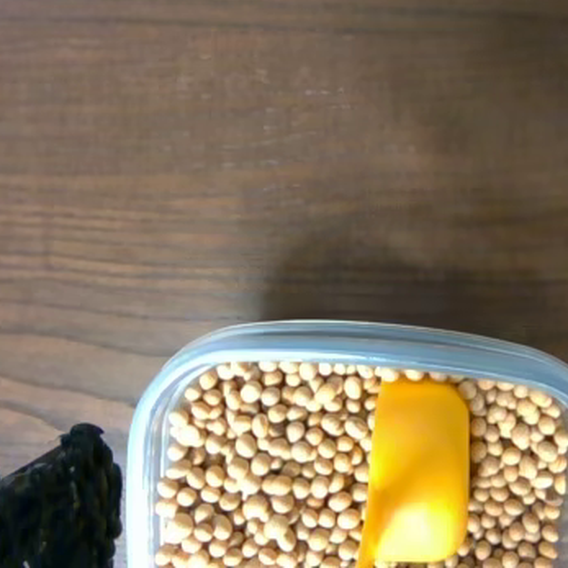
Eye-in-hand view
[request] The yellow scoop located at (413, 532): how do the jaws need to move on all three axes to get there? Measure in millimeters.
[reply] 15 mm right; 68 mm down; 42 mm forward
